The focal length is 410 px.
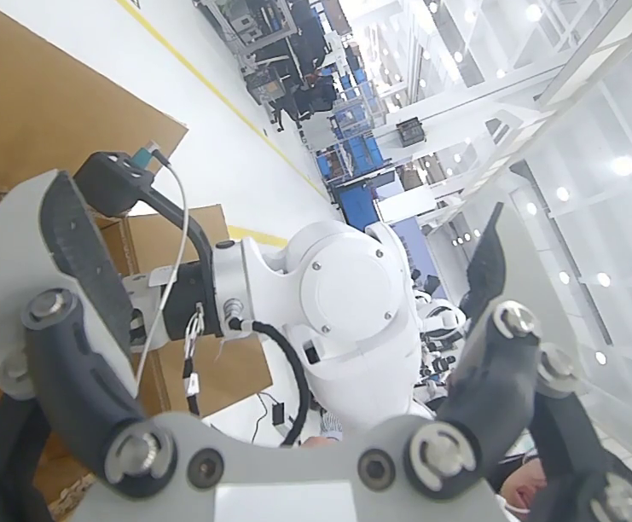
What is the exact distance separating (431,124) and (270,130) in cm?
357.1

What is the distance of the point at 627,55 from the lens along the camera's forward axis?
508.1cm

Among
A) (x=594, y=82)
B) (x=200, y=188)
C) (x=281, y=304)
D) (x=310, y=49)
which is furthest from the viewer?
(x=594, y=82)

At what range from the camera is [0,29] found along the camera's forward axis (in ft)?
0.694

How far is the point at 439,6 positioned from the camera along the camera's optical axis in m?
7.231

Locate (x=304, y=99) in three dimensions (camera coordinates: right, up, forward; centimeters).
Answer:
(-17.7, 244.4, 592.9)

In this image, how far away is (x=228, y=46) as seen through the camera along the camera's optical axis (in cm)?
443.2

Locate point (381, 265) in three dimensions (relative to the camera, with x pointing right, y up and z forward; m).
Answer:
(0.046, -0.003, 0.292)

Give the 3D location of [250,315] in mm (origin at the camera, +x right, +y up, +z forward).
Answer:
(-47, -38, 301)

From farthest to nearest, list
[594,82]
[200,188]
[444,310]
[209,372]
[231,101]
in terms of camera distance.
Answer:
[594,82]
[231,101]
[444,310]
[200,188]
[209,372]

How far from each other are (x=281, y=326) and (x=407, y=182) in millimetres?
8838

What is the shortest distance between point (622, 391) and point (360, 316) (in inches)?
395.48

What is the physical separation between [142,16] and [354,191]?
18.549 ft

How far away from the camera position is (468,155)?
8671 millimetres

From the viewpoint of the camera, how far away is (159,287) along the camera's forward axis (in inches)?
11.75

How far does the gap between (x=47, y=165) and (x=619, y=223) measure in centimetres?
851.9

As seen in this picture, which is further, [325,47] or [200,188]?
[325,47]

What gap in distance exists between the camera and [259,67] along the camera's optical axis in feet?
16.074

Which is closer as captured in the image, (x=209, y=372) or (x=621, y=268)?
(x=209, y=372)

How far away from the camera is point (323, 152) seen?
7508 millimetres

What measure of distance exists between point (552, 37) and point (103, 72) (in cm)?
686.0

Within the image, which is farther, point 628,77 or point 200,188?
point 628,77

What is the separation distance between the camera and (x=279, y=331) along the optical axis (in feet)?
1.036
